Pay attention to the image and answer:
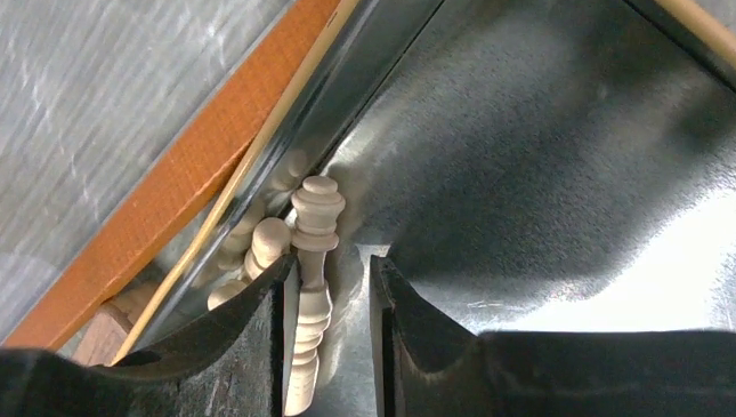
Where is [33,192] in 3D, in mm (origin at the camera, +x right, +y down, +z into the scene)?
(-156, -7, 225)

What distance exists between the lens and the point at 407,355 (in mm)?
75

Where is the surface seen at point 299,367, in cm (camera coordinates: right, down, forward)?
(-2.3, 5.2, 16.1)

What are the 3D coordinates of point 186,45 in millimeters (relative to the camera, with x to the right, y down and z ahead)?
(-62, -55, 166)

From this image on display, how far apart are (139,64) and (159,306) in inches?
3.44

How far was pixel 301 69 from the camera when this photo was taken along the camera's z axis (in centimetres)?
12.5

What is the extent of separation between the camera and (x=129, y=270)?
0.578 ft

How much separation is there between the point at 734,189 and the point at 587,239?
0.108ft

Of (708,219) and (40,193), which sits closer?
(708,219)

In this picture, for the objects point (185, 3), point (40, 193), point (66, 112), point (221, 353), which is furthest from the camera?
point (40, 193)

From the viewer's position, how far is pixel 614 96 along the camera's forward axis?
0.117 m

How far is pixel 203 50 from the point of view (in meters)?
0.163

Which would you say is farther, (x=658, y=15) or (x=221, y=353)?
(x=658, y=15)

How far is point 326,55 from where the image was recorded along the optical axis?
12.4 cm

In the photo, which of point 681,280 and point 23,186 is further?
point 23,186

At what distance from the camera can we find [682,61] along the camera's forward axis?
109 millimetres

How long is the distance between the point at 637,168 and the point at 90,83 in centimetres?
19.1

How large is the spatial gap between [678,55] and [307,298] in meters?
0.117

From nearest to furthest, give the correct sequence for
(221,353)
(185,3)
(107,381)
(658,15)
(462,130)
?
(107,381)
(221,353)
(658,15)
(462,130)
(185,3)

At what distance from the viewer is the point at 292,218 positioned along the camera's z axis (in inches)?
6.36

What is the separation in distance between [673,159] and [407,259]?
0.073 metres

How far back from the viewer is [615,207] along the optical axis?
0.124 metres

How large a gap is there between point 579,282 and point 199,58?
137 mm
